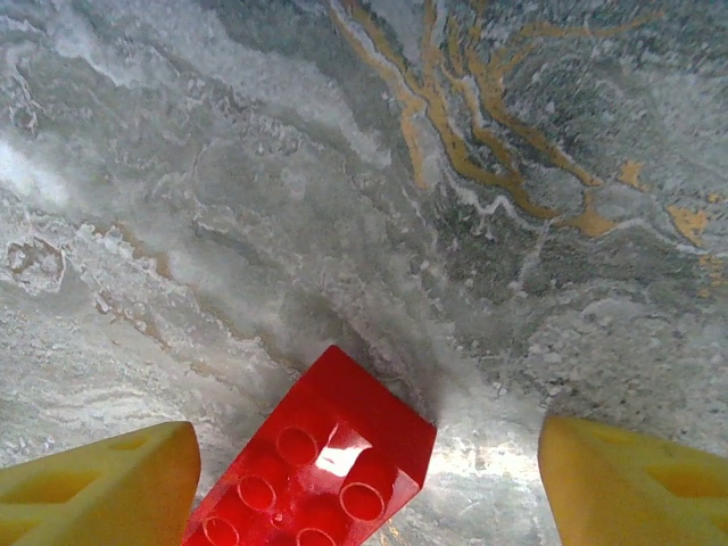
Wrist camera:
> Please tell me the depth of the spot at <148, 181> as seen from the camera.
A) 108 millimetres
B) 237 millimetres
A) 108 millimetres
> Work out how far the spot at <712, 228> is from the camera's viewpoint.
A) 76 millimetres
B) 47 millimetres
A) 76 millimetres
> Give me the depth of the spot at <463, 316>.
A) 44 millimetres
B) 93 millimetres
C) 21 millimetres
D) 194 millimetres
B) 93 millimetres
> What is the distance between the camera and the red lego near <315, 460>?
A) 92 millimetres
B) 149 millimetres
A) 92 millimetres
